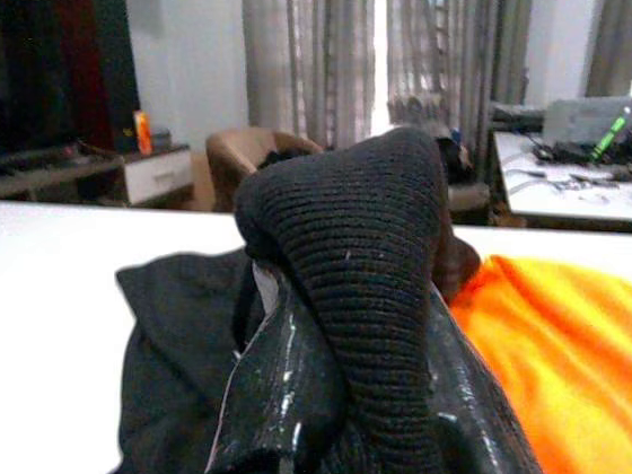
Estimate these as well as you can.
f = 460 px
[request] From the camera, how far is pixel [309, 350] in centimeters? Just the number.
[reply] 6.3
[request] Measure the straight-line distance from pixel [309, 350] to pixel [561, 182]. Use centimeters. Just the number.
[reply] 113.3
[request] Next, the distance between pixel [432, 226] and pixel [471, 305]. Use centimeters. Just the number.
[reply] 27.8
[request] How far from the camera would you say pixel [60, 323] is in centimeters? Just the number.
[reply] 49.0
[request] distance from camera to pixel [402, 134] in centimeters? Just the number.
[reply] 9.1
[request] From where this photo was taken, how far away is pixel [432, 226] in centimeters? Just the number.
[reply] 7.1
